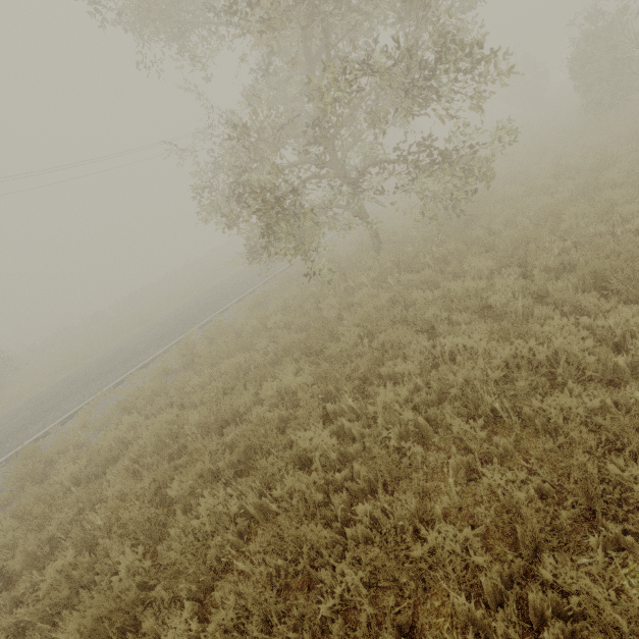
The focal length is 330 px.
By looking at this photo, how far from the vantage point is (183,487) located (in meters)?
4.57

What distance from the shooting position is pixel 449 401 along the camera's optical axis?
473 centimetres

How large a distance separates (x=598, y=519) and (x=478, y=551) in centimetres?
102

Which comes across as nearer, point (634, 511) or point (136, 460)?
point (634, 511)

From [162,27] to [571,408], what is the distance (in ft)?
48.1

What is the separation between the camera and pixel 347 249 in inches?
553

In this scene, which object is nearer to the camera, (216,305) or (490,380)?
(490,380)

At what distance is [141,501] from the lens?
5.29m

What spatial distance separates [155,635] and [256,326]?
7406 mm

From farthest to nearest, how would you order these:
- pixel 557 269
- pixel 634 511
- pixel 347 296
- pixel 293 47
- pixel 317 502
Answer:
pixel 347 296 → pixel 293 47 → pixel 557 269 → pixel 317 502 → pixel 634 511

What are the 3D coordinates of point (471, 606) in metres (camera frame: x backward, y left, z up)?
(-2.50, -1.15, -2.19)

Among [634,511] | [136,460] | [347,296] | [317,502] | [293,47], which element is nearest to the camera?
[634,511]

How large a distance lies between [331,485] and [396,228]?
34.5ft

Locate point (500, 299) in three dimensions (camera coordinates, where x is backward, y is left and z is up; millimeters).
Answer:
(-5958, -3299, 370)

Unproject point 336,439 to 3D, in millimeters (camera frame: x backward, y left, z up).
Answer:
(-4552, -237, -1676)

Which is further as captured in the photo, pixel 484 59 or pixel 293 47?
pixel 293 47

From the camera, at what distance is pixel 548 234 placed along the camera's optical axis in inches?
289

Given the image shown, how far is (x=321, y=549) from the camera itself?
3.22 metres

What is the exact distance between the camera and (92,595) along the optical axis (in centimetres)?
415

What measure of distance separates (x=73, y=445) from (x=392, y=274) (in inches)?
363

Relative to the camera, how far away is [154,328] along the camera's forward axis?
16.6 m

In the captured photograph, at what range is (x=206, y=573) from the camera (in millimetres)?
3738

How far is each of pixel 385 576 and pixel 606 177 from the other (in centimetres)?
1009
